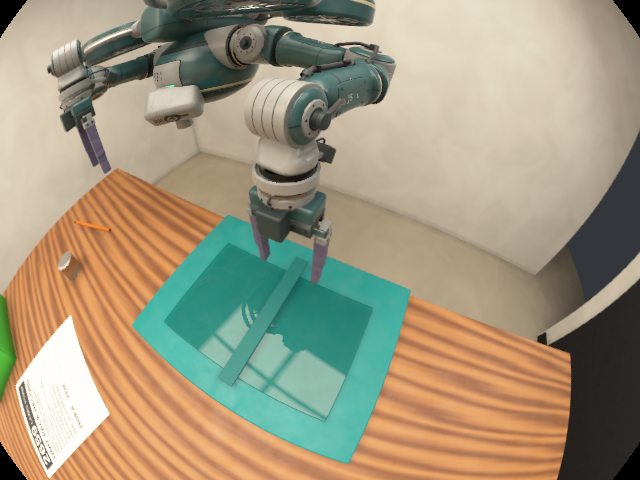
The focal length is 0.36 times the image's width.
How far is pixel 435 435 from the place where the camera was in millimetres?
270

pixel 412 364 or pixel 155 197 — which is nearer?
pixel 412 364

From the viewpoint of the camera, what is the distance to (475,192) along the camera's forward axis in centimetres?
136.7

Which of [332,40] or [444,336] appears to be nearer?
[444,336]

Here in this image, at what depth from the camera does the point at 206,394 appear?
0.302 metres

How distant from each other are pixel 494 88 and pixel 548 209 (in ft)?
3.256

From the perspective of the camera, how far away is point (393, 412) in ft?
1.011

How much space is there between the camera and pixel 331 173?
1.838 metres

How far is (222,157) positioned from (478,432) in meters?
2.724

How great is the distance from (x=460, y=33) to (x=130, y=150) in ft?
8.668

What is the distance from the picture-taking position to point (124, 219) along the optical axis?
1.795 ft

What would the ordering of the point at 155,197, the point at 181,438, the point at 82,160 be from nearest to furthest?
the point at 181,438 → the point at 155,197 → the point at 82,160

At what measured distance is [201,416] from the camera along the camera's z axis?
27.3cm

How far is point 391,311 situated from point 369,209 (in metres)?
1.459

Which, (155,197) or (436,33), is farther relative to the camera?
(436,33)

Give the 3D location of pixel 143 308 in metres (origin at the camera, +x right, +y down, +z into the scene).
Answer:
(-0.392, 0.152, 0.385)

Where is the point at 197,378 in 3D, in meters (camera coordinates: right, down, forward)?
(-0.217, 0.246, 0.312)

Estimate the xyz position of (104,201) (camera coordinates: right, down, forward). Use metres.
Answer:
(-0.839, -0.150, 0.597)

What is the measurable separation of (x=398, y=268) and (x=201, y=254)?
1.266 m

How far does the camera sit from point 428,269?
146.4cm

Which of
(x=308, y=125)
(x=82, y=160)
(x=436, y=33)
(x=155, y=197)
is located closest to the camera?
(x=308, y=125)

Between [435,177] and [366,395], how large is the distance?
1.535m

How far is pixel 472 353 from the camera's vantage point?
378 millimetres
